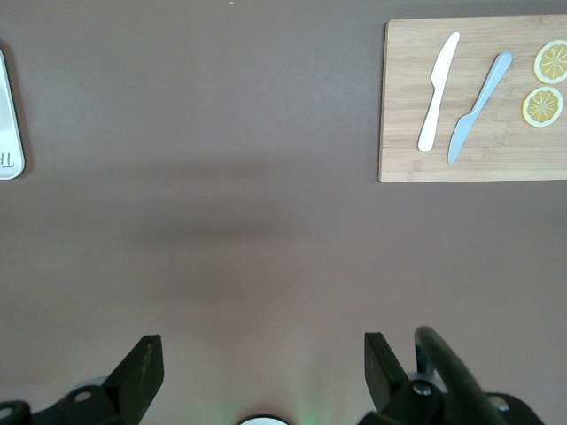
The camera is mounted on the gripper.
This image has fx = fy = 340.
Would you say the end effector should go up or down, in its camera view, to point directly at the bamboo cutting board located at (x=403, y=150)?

up

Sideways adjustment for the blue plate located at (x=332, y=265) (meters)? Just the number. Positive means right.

Not in this picture.

